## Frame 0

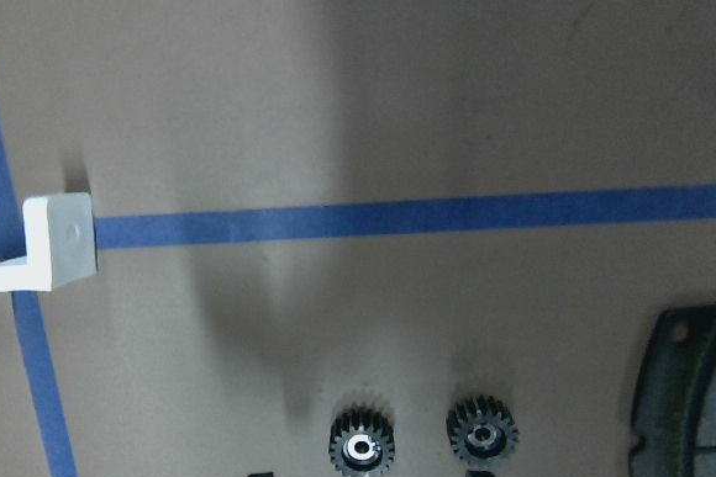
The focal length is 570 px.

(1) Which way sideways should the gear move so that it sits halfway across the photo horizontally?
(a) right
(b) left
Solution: b
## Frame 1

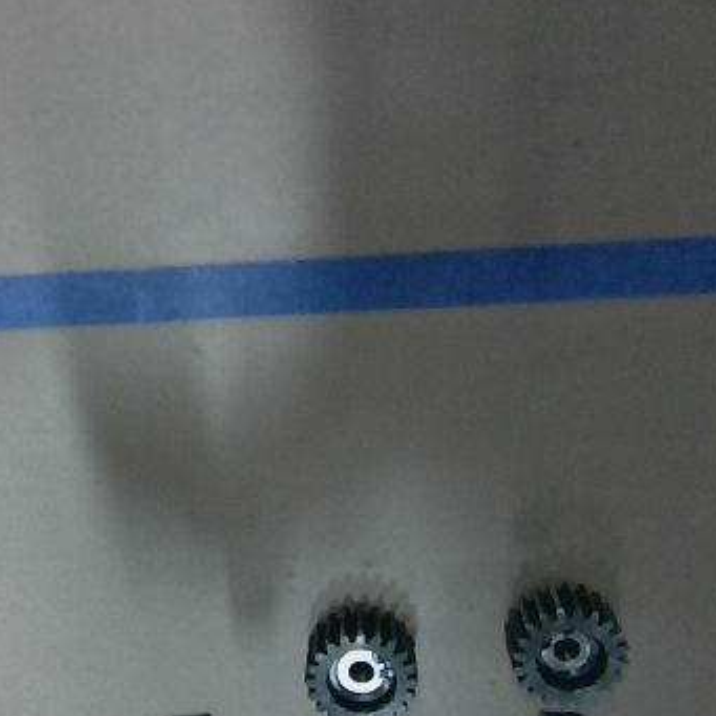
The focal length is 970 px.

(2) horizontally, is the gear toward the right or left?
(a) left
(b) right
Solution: b
